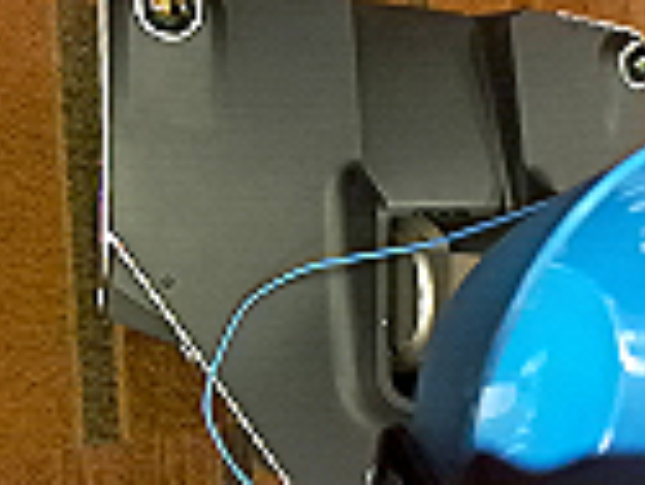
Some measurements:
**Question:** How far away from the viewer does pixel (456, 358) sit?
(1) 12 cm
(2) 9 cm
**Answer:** 1

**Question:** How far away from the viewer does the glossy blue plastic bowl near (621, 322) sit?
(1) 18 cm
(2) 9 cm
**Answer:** 1

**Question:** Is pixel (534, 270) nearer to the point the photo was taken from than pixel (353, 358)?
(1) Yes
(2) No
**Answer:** 1

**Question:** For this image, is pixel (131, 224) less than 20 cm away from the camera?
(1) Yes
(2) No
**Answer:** 2

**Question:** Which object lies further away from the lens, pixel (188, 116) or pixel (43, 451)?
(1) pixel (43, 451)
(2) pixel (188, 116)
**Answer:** 1

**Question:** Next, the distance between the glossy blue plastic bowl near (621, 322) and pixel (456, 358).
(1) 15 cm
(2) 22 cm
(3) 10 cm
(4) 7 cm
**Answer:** 3

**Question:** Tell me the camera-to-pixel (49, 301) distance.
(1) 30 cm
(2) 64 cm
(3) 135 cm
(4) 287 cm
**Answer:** 2

